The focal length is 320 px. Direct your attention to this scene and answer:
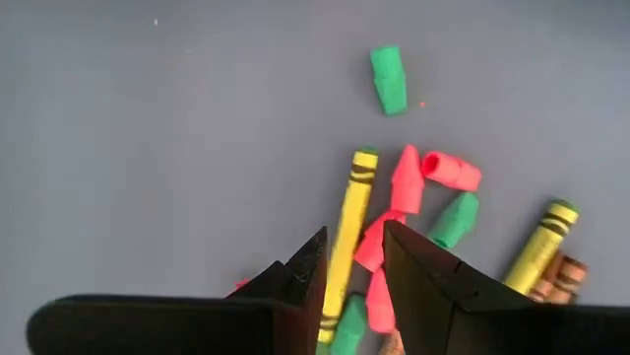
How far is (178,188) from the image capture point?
0.127 meters

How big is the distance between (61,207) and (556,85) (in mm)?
206

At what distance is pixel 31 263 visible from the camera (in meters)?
0.130

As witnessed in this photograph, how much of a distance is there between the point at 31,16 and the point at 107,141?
5.1cm

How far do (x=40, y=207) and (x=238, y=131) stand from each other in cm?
8.5

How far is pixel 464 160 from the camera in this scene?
13.1 centimetres

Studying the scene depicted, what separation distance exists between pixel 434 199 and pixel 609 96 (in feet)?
0.273

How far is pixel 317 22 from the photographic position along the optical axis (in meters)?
0.120

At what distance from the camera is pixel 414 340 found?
76 millimetres

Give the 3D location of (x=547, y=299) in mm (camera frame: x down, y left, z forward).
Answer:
(50, -97, 133)

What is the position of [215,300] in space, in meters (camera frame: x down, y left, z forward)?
(0.014, 0.012, 0.036)

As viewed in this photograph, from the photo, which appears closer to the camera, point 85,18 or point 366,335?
point 85,18

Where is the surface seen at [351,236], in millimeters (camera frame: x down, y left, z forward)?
(21, -13, 123)

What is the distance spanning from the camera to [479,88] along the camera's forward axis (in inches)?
4.99

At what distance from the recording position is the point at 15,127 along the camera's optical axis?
121 mm

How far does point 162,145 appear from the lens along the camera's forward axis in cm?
12.5

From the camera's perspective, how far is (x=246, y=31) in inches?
4.72

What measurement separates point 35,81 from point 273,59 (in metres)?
0.090

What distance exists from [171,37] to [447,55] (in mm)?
106
